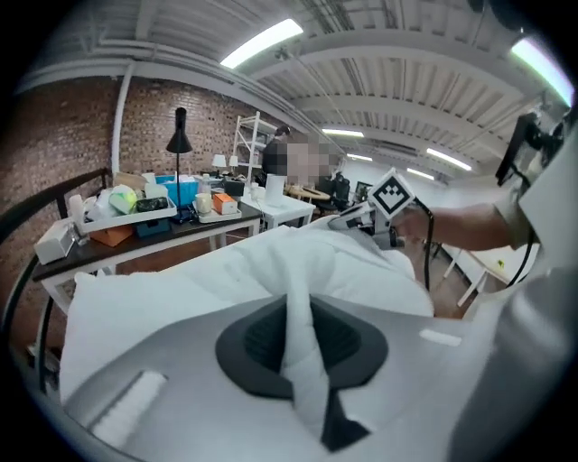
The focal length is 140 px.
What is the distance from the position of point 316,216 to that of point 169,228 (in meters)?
3.237

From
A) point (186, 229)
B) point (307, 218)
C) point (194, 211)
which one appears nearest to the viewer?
point (186, 229)

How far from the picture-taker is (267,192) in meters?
0.980

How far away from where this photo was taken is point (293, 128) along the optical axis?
3477mm

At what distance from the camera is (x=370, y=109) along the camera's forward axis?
2.082 metres

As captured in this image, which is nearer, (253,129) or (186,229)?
(186,229)

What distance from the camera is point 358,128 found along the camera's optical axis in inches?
136.18

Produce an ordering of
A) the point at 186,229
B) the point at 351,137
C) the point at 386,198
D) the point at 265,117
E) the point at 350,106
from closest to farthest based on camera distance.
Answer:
the point at 386,198
the point at 186,229
the point at 350,106
the point at 265,117
the point at 351,137

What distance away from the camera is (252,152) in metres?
2.226

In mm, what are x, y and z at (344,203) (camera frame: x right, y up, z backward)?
(1378, 644, -3489)

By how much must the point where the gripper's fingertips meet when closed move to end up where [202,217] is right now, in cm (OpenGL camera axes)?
(-42.9, 9.9, -46.2)

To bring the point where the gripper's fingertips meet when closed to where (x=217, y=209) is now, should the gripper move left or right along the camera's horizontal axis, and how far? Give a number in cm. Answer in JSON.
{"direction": "left", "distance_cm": 43.6}

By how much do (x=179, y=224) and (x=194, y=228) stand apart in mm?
86

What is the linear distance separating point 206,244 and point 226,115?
245.9cm

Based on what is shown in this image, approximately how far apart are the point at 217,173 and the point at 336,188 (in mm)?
2972

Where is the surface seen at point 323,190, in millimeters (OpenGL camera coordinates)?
(735, 875, -3146)

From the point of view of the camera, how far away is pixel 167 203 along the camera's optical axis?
1.505ft

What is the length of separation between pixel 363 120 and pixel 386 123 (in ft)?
2.127

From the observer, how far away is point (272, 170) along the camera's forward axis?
68.29 inches

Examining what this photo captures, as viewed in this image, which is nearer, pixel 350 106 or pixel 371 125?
pixel 350 106

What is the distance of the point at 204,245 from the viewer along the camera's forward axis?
1614mm

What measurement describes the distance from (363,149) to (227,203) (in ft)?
19.055

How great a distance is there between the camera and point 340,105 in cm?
235.9

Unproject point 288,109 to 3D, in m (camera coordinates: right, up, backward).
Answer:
(-0.107, 2.938, -2.776)

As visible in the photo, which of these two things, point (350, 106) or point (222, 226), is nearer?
point (222, 226)

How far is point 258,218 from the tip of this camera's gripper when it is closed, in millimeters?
779
